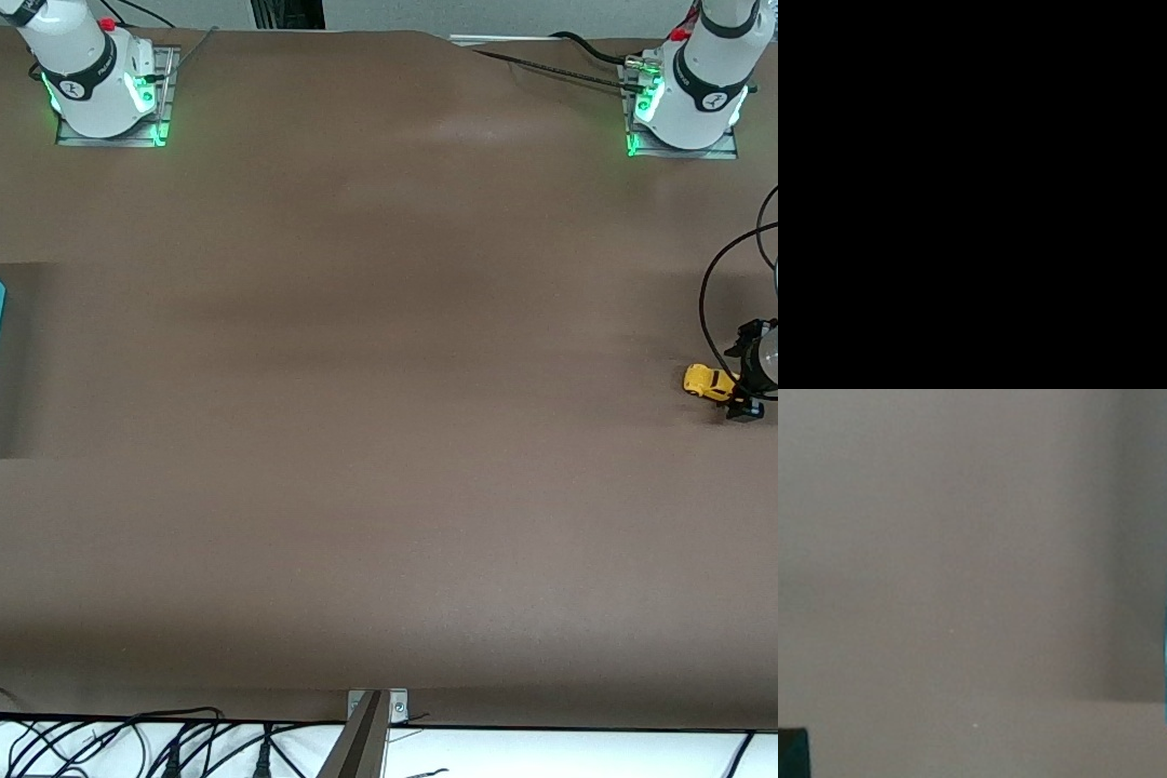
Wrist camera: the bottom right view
[INFO] the spot at pixel [1059, 514] z-depth: 563 millimetres
[INFO] the spot at pixel [912, 471] depth estimate: 571 millimetres
[INFO] farther from camera (the spot at pixel [845, 725] vs the spot at pixel [1102, 531]): The spot at pixel [845, 725]
[INFO] the spot at pixel [910, 699] camera distance: 648 millimetres
[INFO] distance between the spot at pixel [910, 699] and the spot at pixel [912, 471]: 216 millimetres
[INFO] distance camera to the spot at pixel [851, 554]: 607 millimetres
